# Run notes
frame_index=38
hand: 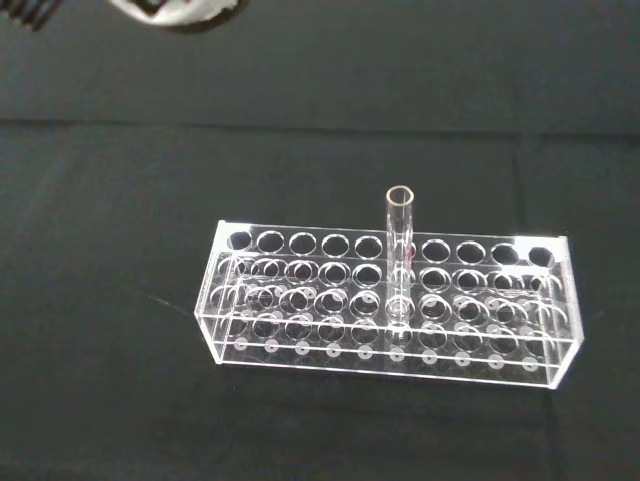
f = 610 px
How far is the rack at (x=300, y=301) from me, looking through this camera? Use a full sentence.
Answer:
The rack at (x=300, y=301) is at a depth of 43.2 cm.
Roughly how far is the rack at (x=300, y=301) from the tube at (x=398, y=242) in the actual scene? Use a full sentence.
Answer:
The segment joining the rack at (x=300, y=301) and the tube at (x=398, y=242) has a length of 9.1 cm.
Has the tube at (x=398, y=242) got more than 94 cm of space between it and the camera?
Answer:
No
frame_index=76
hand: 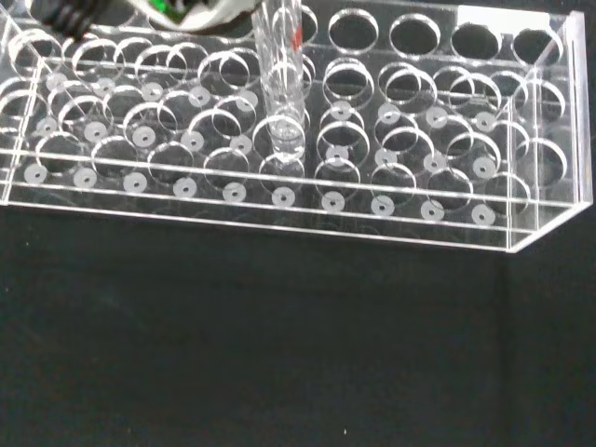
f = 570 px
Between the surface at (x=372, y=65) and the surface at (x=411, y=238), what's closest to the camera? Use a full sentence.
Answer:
Of the surface at (x=411, y=238) and the surface at (x=372, y=65), the one nearer the lens is the surface at (x=372, y=65).
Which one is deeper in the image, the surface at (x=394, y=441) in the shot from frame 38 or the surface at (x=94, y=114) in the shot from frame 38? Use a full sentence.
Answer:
Between the surface at (x=94, y=114) in the shot from frame 38 and the surface at (x=394, y=441) in the shot from frame 38, the object deeper in the scene is the surface at (x=94, y=114) in the shot from frame 38.
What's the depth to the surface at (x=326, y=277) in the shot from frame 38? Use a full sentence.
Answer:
Seen from the camera, the surface at (x=326, y=277) in the shot from frame 38 lies at a depth of 43.4 cm.
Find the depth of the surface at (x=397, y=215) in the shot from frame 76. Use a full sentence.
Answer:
Seen from the camera, the surface at (x=397, y=215) in the shot from frame 76 lies at a depth of 27.2 cm.
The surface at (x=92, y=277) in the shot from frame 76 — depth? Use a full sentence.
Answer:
The surface at (x=92, y=277) in the shot from frame 76 has a depth from the camera of 26.5 cm.
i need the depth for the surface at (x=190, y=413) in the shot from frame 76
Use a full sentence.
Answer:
The depth of the surface at (x=190, y=413) in the shot from frame 76 is 24.8 cm.
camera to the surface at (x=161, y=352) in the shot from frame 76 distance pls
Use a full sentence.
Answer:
The distance between the lens and the surface at (x=161, y=352) in the shot from frame 76 is 25.6 cm.
